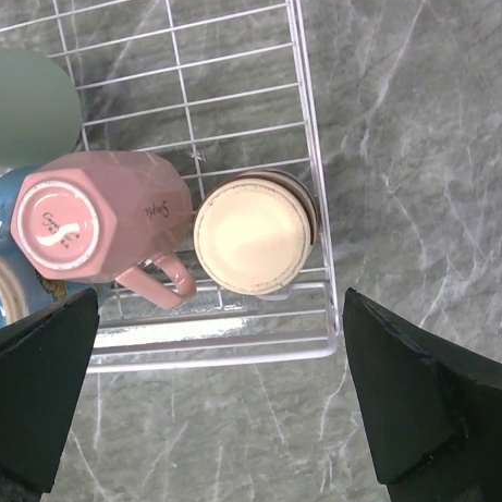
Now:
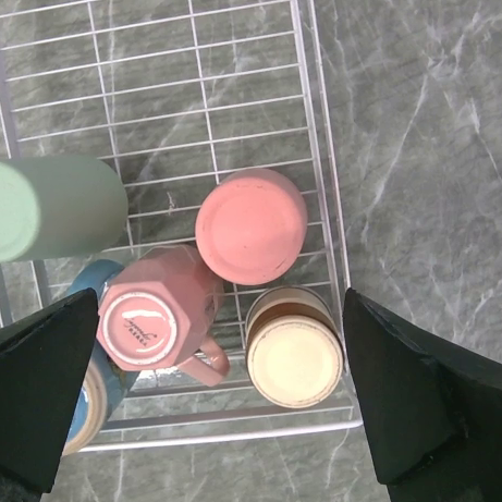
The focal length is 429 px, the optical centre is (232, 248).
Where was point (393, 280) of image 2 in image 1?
[399, 200]
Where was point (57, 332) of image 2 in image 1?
on the gripper
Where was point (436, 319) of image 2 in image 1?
[451, 248]
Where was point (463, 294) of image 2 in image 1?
[486, 217]
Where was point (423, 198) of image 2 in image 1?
[437, 98]
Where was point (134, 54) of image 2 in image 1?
out of view
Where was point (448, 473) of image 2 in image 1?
on the gripper
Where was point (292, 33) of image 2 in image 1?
out of view
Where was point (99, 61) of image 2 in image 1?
out of view
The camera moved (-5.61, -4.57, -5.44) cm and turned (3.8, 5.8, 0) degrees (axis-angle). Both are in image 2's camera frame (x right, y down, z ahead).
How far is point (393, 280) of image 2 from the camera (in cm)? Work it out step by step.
Match in image 1: (399, 200)
Lens distortion: small
Without the rotation = (399, 200) rotated by (-3.8, -5.8, 0) degrees = (350, 230)
Parallax in y = 230 - 280 = -50 px
Pixels from centre = 230 - 248 = -18 px
Depth = (focal length * move down - pixels from centre * move ahead) / parallax = (429 * (-4.57) - (-18) * (-5.44)) / (-50) = (-1960.53 - 97.92) / (-50) = -2058.45 / (-50) = 41.2 cm
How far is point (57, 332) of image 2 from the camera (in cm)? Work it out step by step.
Match in image 1: it moves with the camera, so can't triangulate
Depth by eye ~ 11.8 cm
